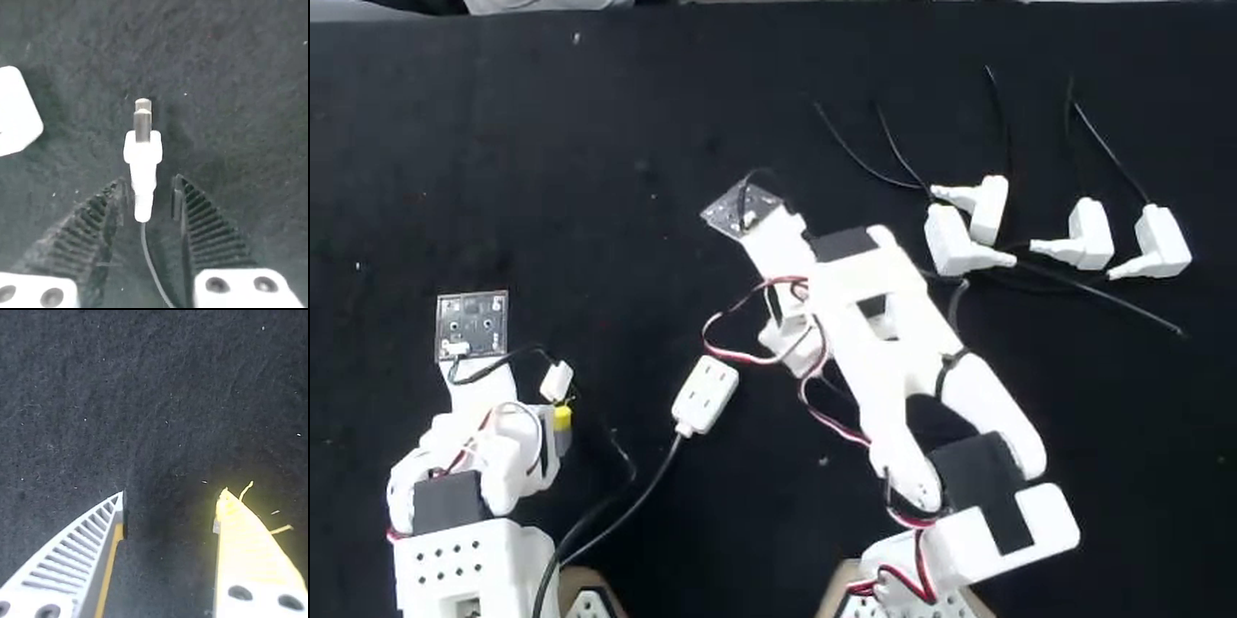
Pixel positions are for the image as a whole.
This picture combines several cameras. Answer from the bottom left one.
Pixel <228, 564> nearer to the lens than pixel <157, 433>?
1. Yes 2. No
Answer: 1.
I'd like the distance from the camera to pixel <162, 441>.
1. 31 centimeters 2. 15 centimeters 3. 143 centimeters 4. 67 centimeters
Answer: 2.
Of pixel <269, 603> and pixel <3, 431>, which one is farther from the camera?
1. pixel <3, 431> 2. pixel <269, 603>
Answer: 1.
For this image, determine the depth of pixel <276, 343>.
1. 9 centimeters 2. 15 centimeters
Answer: 2.
